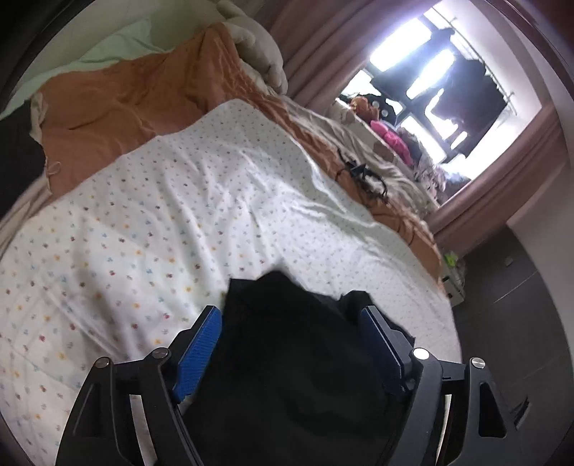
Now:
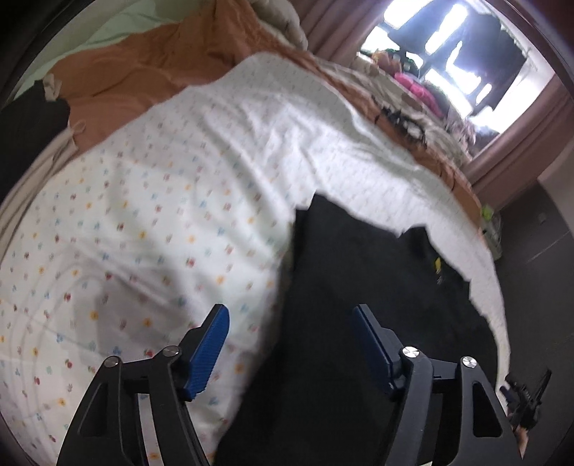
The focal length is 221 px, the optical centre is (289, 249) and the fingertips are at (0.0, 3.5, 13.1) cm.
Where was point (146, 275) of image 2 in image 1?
[101, 331]
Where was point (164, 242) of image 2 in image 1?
[115, 305]
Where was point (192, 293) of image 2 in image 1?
[135, 350]
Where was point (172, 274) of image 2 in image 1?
[120, 334]
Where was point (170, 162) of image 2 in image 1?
[126, 224]
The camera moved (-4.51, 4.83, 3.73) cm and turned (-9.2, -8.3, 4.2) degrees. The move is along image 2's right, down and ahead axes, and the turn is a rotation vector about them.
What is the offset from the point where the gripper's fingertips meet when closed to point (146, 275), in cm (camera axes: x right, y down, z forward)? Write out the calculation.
Same point in image 1: (101, 331)
Lens distortion: too large to triangulate
Depth by eye ≈ 15.5 cm
Right of the camera ≈ -11.9 cm
Down from the camera ≈ 2.2 cm
Offset = (right, down, depth) − fingertips = (-11.9, 2.2, 15.5) − (0.0, 3.5, 13.1) = (-11.9, -1.3, 2.4) cm
Between the fingers? no
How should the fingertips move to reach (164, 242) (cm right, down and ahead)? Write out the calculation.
Same point in image 1: (115, 305)
Lens distortion: too large to triangulate
Depth by eye ≈ 17.6 cm
Right of the camera ≈ -11.2 cm
Down from the camera ≈ -0.7 cm
Offset = (right, down, depth) − fingertips = (-11.2, -0.7, 17.6) − (0.0, 3.5, 13.1) = (-11.2, -4.2, 4.5) cm
Between the fingers? no
